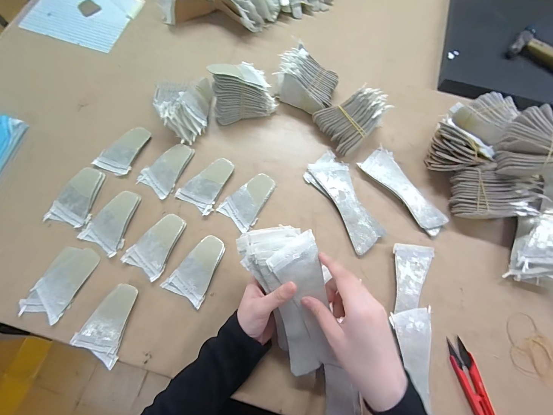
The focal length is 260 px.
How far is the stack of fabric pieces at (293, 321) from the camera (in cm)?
32.2
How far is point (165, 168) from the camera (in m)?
0.44
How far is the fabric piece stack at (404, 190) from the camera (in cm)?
44.2
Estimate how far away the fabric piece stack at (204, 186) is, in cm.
43.6
